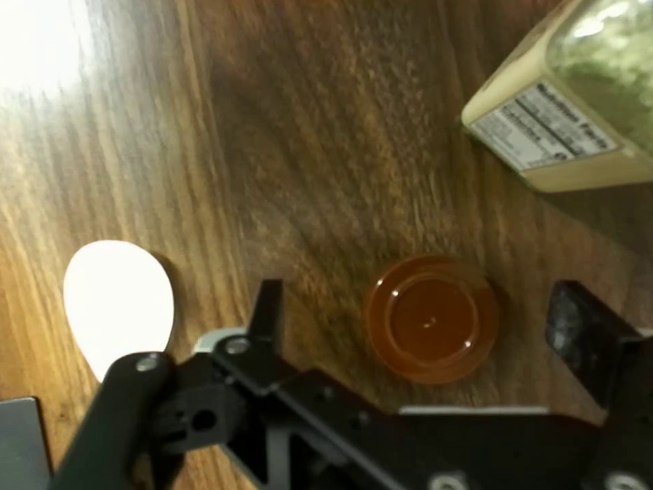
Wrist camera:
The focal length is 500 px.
The spot at (x=515, y=175) appears at a camera distance of 17.7 cm.
The spot at (x=309, y=51) is at a depth of 17.5 cm.
In camera coordinates, the spot at (x=476, y=376) has a depth of 18.1 cm.
The distance from the camera to the spot at (x=220, y=216) comes out to 17.8 cm.
